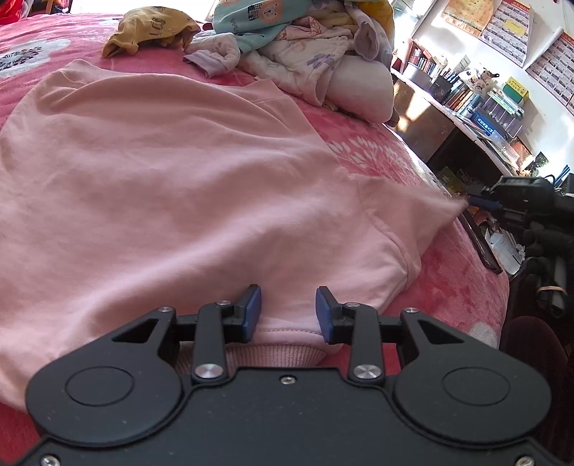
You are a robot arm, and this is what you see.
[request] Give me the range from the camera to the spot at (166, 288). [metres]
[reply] 0.12 metres
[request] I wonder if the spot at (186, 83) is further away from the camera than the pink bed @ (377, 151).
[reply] No
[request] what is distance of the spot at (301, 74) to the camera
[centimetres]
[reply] 38 centimetres
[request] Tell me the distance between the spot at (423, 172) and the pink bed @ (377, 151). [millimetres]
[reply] 139 millimetres
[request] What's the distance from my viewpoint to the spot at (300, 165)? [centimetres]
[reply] 25 centimetres
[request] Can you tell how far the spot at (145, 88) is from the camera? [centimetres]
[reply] 20 centimetres
